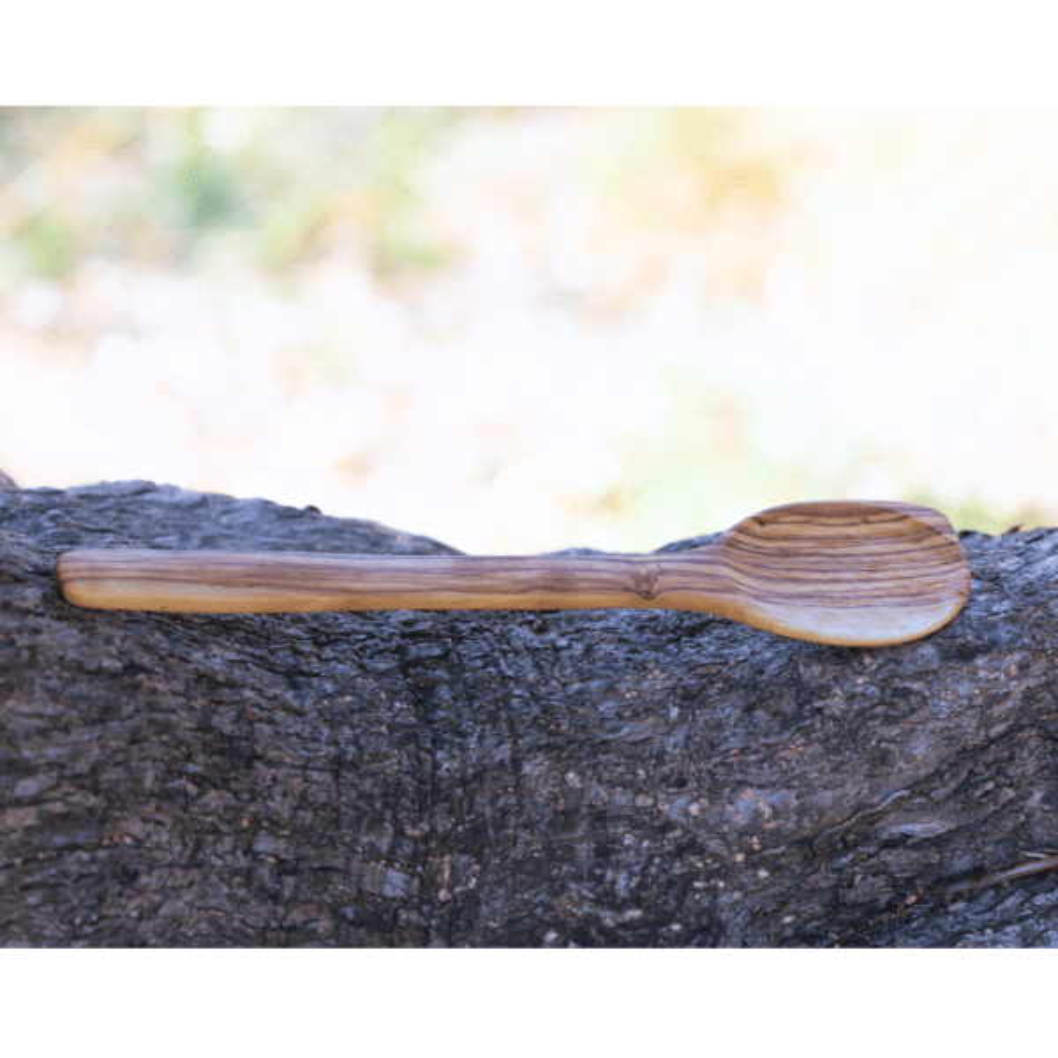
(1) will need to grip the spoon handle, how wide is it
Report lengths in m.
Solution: 0.015 meters
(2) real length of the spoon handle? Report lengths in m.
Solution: 0.215 meters
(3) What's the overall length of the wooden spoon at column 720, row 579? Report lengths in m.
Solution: 0.299 meters
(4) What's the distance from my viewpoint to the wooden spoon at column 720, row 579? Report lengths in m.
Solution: 0.457 meters
